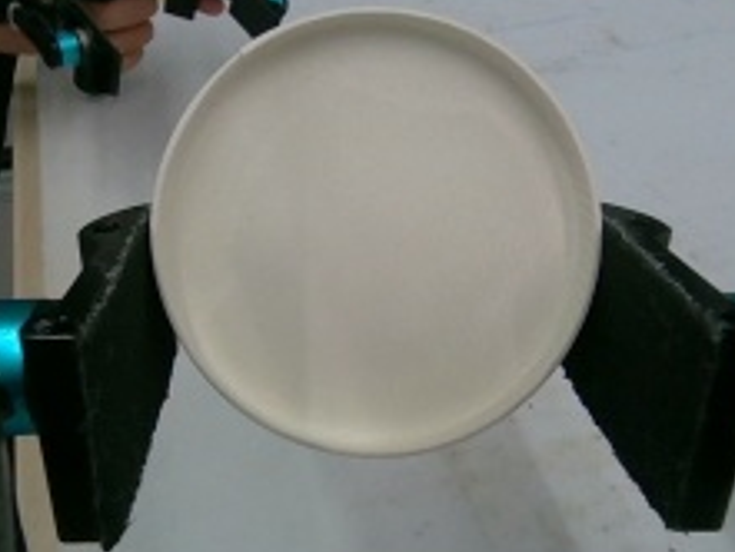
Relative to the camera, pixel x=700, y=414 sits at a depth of 0.079 metres.
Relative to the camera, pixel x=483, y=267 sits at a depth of 0.098 metres.
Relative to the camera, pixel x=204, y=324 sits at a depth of 0.096 metres.
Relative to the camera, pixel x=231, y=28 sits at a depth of 0.516 metres.
